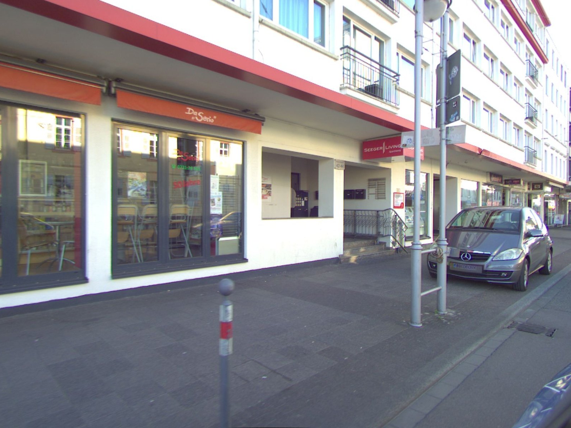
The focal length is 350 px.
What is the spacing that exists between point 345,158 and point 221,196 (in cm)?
413

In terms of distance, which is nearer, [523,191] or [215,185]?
[215,185]

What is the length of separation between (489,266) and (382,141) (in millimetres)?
4146

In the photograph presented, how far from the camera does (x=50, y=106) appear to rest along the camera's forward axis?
4.73m

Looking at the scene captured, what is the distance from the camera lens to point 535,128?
2595 cm

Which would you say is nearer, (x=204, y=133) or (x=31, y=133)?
(x=204, y=133)

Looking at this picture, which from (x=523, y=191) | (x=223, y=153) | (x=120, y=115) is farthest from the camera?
(x=523, y=191)

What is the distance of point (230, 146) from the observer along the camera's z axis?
25.1 feet

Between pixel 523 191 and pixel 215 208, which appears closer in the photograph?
pixel 215 208

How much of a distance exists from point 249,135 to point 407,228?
733 cm

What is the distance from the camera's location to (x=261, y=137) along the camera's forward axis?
7444 millimetres

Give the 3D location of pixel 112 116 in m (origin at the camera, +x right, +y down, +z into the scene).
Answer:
(-2.66, -1.44, 5.33)

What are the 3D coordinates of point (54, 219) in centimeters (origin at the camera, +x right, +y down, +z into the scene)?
(-441, 10, 659)

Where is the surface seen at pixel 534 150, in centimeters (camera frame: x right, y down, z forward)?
(1807, -445, 2642)

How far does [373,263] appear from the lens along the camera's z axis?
9273 millimetres

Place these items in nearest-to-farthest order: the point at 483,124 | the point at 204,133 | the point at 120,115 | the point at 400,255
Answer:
the point at 120,115
the point at 204,133
the point at 400,255
the point at 483,124

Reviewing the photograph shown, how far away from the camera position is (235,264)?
703cm

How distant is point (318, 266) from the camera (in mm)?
8562

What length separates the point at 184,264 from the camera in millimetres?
6165

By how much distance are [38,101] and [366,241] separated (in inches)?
363

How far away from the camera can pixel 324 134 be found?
8951mm

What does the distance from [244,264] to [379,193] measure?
20.4 ft

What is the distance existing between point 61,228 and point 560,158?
1610 inches
